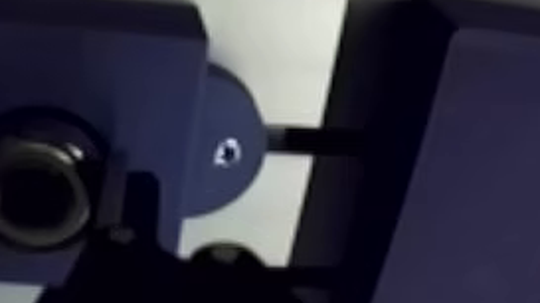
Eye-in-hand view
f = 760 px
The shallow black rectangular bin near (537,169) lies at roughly 23.5 centimetres from the camera.
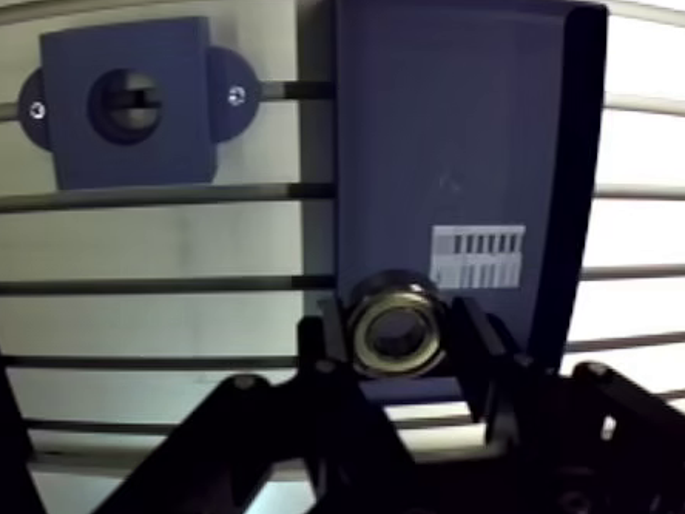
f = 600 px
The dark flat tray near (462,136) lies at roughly 27.8 centimetres from the camera.
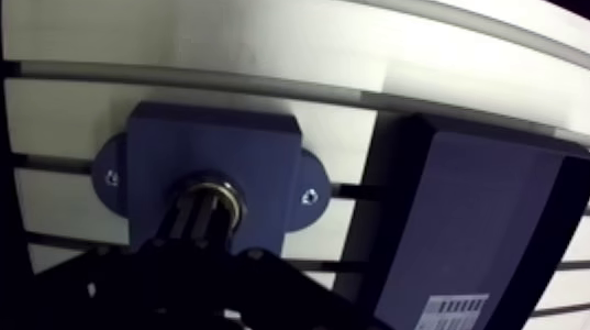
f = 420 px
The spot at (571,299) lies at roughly 29.6 centimetres from the camera.
